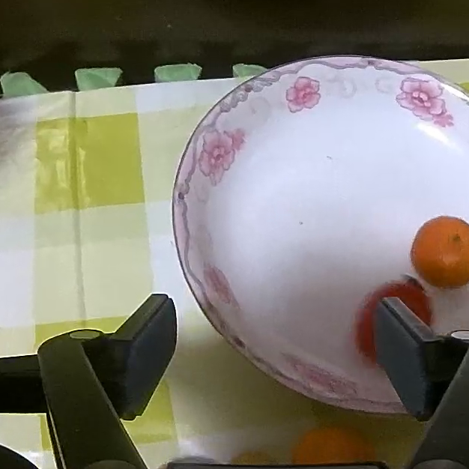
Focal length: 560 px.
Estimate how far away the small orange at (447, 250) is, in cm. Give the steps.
Real size ~ 3.1 cm
Edge pixels: (436, 286), (458, 218)
Apparent size = sqrt((458 - 436)**2 + (286 - 218)**2) = 71 px
Depth = focal length * real size / apparent size = 560 * 3.1 / 71 = 24.5 cm
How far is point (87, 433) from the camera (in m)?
0.070
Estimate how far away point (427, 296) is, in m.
0.240
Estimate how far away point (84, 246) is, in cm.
24.3
